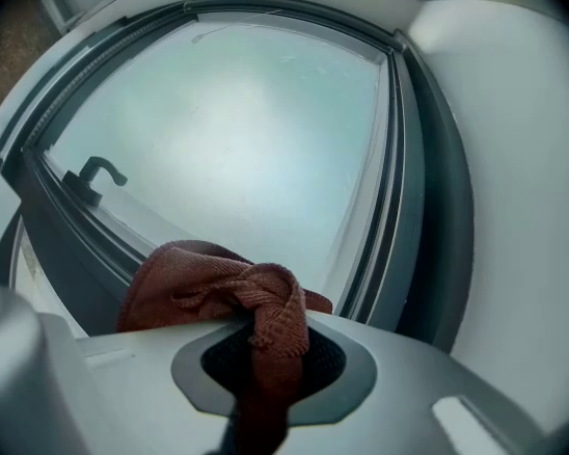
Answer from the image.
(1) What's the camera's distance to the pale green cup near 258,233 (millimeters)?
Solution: I'd need a view that shows the pale green cup, and this one doesn't.
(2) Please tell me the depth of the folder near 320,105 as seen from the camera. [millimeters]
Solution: No folder in view, so I can't say.
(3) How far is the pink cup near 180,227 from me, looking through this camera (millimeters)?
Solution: No pink cup in view, so I can't say.
